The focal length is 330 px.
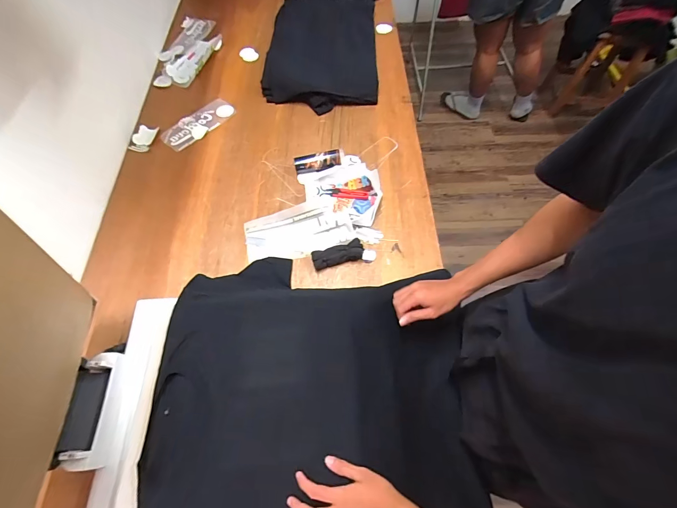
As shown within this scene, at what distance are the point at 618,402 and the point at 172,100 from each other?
4.491 feet

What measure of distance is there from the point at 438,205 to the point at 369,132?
95.2cm

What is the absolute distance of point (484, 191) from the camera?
6.171 feet

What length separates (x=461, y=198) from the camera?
185.7cm

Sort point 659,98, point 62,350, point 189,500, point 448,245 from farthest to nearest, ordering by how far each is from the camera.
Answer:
point 448,245 → point 62,350 → point 189,500 → point 659,98

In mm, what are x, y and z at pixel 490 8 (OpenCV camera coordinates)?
(722, -1160, 1543)

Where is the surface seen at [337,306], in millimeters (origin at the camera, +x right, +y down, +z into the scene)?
(-3, 108, 662)

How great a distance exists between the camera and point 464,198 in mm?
1856

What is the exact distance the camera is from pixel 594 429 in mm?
262

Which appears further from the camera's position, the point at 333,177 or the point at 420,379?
the point at 333,177

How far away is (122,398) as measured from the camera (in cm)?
59.5

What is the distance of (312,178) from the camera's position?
911 mm

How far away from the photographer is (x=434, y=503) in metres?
0.559

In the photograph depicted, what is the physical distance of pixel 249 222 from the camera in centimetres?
87.4

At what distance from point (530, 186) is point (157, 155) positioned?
6.207 ft

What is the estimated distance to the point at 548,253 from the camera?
0.507 m

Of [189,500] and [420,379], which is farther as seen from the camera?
[420,379]

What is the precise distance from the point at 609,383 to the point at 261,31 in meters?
1.398

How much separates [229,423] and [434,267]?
1.812ft

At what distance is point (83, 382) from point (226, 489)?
1.136ft

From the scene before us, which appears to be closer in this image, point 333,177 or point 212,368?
point 212,368

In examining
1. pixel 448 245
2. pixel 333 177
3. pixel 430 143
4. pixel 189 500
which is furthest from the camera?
pixel 430 143

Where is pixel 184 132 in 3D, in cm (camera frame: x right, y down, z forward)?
(-48.9, -38.6, 103.6)
